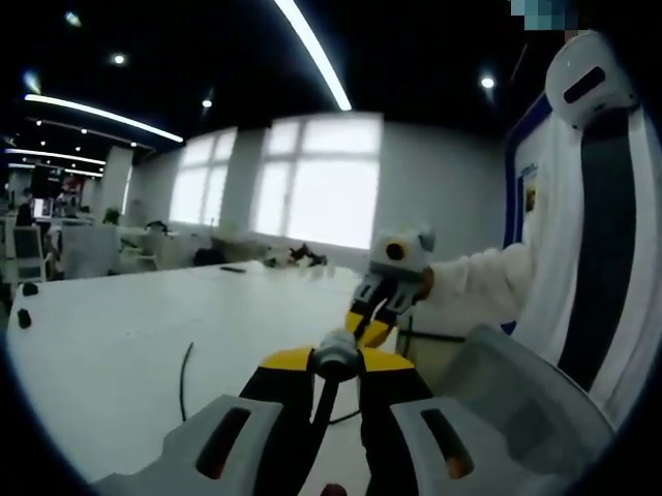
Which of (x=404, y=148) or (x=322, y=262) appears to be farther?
(x=404, y=148)

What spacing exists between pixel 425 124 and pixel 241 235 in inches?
114.49

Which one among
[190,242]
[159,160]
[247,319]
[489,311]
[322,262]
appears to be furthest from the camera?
[159,160]

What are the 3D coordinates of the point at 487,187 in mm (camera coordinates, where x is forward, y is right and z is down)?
(2039, 1806, -724)

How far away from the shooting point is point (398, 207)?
2.366 meters

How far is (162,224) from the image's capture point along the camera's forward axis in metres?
2.556

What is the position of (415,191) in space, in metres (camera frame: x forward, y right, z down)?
(2.307, 0.921, -0.652)

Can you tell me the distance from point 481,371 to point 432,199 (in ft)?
7.777

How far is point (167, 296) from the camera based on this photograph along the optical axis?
654 mm

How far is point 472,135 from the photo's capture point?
2.047 m

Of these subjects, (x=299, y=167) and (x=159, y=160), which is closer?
(x=299, y=167)

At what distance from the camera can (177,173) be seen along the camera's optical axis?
3390mm

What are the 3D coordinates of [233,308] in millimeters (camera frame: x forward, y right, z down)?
(713, -366, 215)

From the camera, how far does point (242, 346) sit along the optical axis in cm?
48.4

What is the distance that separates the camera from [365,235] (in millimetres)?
2502

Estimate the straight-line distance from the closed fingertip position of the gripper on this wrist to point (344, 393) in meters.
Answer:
0.351

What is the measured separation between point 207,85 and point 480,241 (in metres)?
4.170

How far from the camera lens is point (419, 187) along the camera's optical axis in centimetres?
229.1

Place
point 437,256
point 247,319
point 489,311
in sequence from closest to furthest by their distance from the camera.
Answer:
1. point 489,311
2. point 247,319
3. point 437,256

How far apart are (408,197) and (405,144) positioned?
2.228ft

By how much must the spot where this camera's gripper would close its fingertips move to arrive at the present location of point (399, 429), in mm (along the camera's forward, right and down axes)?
(-69, 16, -5)

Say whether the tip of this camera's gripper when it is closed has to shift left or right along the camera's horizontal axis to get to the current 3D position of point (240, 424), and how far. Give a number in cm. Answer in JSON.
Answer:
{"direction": "left", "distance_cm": 3.2}

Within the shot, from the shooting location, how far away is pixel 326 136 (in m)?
2.598

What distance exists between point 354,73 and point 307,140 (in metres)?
1.102

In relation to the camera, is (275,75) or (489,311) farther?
(275,75)

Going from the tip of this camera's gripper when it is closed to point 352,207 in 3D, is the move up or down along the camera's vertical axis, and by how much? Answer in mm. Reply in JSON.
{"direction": "up", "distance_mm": 551}

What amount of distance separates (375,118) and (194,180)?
319.0cm
